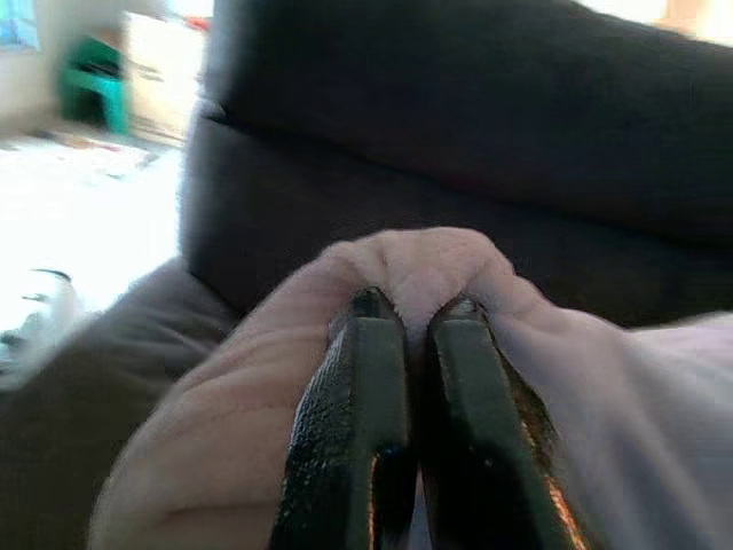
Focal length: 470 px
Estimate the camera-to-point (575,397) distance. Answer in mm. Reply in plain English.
About 95 millimetres from the camera.
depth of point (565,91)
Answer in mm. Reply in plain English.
Its depth is about 451 millimetres.
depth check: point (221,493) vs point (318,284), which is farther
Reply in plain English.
It would be point (318,284).
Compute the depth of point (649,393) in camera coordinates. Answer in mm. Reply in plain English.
The camera is 100 millimetres from point (649,393).
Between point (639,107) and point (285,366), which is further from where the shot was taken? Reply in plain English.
Point (639,107) is further away.
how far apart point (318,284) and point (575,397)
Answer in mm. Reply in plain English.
I'd say 61 millimetres.
